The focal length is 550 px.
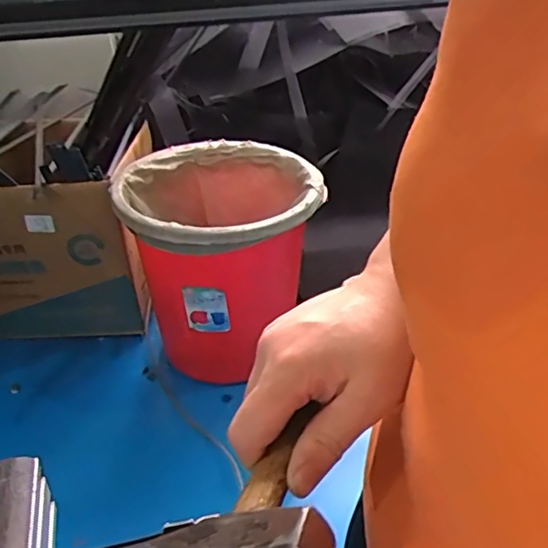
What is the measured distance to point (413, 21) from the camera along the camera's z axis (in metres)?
1.95

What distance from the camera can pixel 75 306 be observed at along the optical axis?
157.8 centimetres

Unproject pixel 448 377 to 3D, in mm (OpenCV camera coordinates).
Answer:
(54, 32, 172)

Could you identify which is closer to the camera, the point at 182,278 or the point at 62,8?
the point at 62,8

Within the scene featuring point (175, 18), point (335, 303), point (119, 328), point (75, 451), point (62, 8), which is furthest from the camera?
point (119, 328)

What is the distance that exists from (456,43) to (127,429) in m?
1.47

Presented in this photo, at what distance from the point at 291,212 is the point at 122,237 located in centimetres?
52.9

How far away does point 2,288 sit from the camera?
1498 mm

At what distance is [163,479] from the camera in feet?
4.71

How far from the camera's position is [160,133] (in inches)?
69.64

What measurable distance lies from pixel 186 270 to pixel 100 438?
522 mm

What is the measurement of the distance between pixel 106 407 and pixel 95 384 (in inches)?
3.05

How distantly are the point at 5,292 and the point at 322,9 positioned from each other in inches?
43.86

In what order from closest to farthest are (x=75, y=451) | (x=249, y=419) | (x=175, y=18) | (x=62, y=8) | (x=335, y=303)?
(x=249, y=419)
(x=335, y=303)
(x=62, y=8)
(x=175, y=18)
(x=75, y=451)

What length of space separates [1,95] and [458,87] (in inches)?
82.81

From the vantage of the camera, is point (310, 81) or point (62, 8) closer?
point (62, 8)

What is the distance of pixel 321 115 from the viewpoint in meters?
1.80

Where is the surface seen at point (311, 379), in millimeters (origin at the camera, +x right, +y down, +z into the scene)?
(18, 53, 274)

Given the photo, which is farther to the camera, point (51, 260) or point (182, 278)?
point (182, 278)

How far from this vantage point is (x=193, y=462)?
1468 mm

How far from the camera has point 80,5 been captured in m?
1.18

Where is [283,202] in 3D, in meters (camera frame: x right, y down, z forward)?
(0.024, -0.188, 1.461)

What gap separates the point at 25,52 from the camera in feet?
4.97
